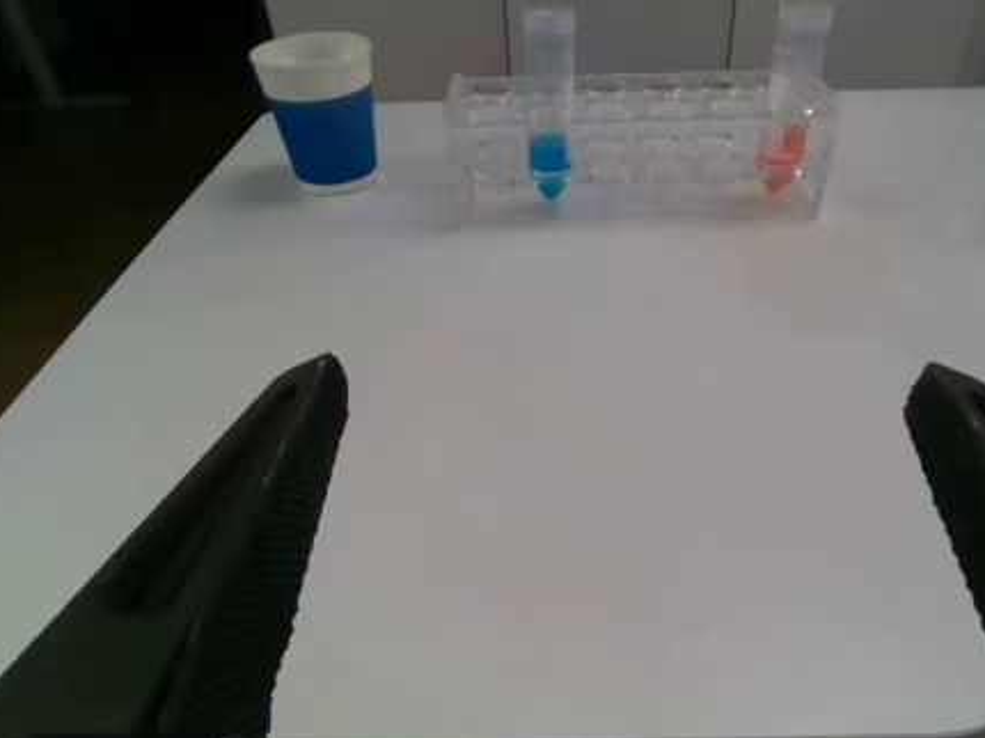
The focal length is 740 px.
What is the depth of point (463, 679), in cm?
24.3
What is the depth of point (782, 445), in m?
0.322
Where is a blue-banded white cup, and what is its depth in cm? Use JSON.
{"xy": [312, 67], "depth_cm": 45.9}
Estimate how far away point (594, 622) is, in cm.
25.9
